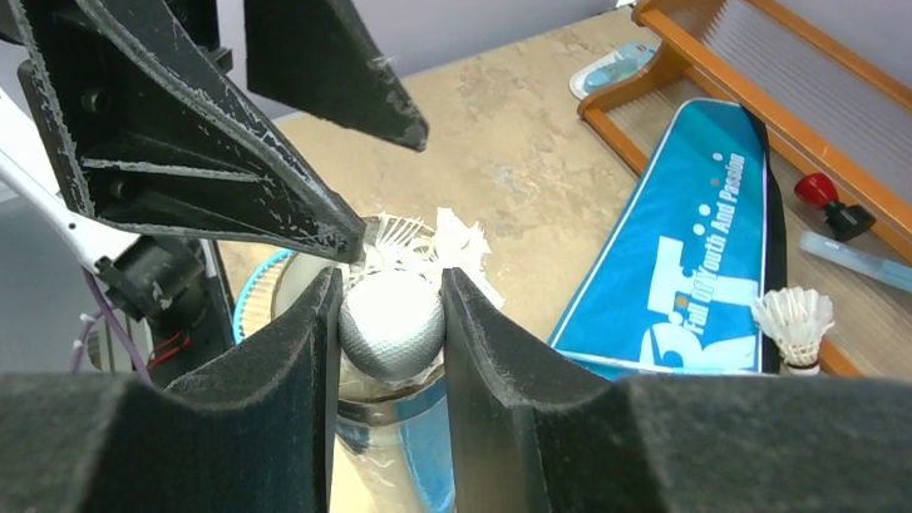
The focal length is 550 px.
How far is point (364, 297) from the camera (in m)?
0.12
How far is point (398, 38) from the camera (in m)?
0.80
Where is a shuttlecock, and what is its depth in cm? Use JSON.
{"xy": [793, 309], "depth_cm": 51.5}
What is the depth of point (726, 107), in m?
0.66
